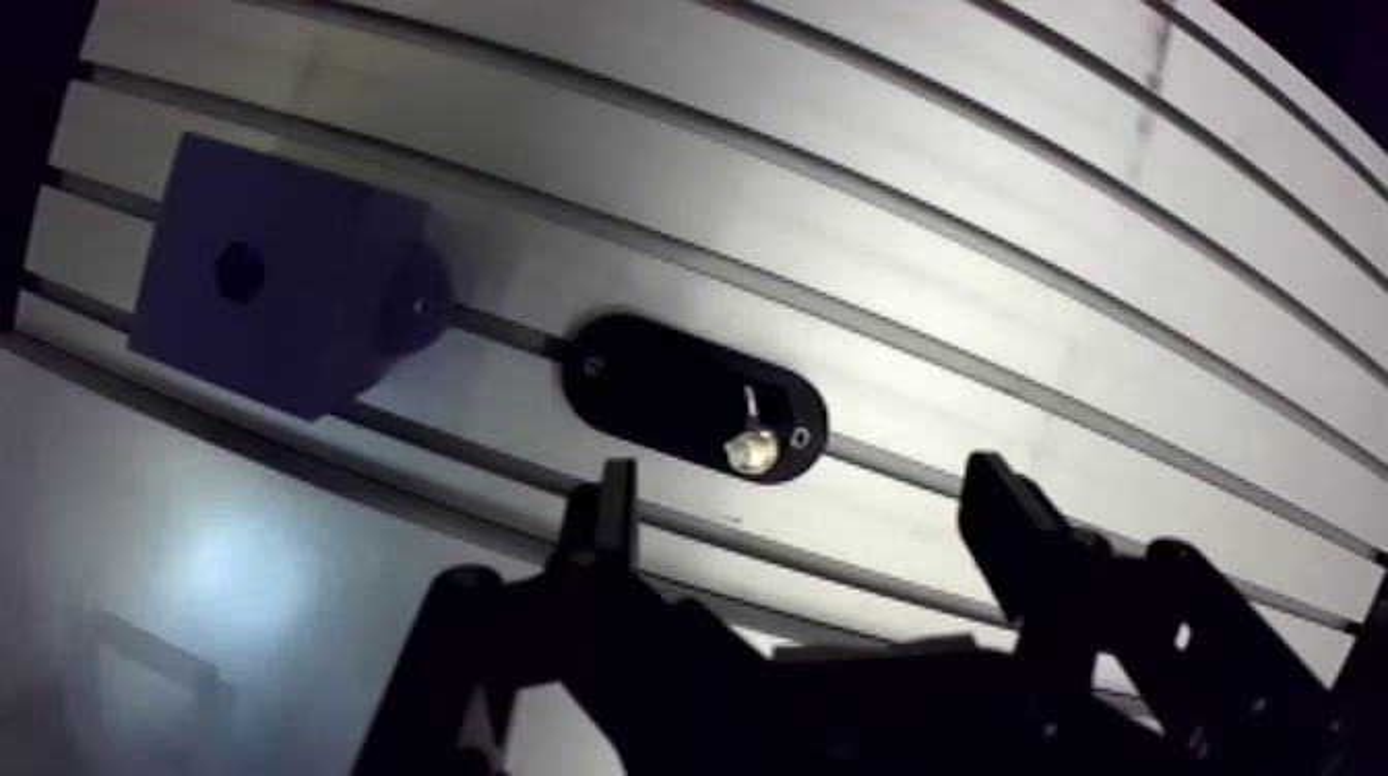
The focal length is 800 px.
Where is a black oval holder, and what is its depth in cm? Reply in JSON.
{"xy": [657, 382], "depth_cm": 29.2}
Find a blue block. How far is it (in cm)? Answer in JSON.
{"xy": [290, 300], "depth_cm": 22.1}
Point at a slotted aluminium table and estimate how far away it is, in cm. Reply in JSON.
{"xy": [932, 225], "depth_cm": 30.6}
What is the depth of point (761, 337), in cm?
30.2
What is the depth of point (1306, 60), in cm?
29.4
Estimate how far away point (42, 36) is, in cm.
23.9
